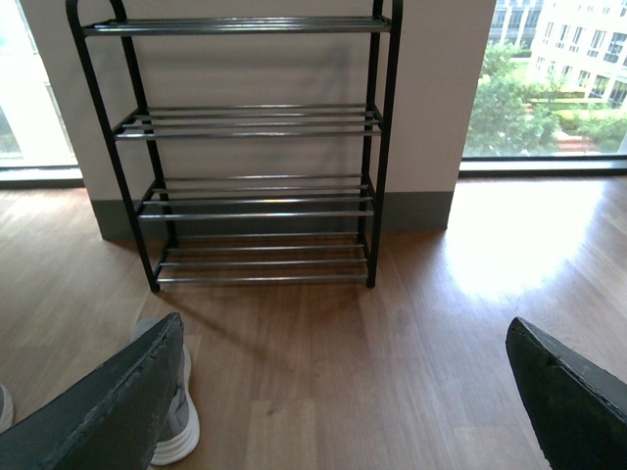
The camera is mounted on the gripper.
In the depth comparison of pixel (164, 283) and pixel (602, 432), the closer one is pixel (602, 432).
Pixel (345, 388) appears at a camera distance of 66.7 cm.
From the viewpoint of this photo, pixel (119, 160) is 67.2 cm away.
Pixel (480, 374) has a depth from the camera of 68.8 cm.
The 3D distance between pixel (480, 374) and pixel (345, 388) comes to 24.3 cm.
